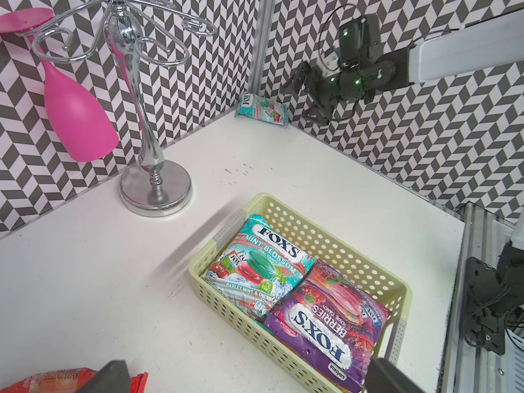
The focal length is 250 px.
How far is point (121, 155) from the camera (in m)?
0.553
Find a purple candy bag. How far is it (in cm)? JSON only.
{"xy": [329, 319], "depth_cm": 34.9}
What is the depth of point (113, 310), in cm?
38.8
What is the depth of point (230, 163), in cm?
62.9
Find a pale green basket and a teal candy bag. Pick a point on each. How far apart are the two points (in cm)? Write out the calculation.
Pale green basket: at (389, 290), depth ~ 41.3 cm
Teal candy bag: at (260, 108), depth ~ 73.1 cm
Offset across the image ~ 45.0 cm
Depth offset = 73.1 - 41.3 = 31.8 cm
Total distance = sqrt(offset across the image**2 + depth offset**2) = sqrt(45.0**2 + 31.8**2) = 55.1 cm
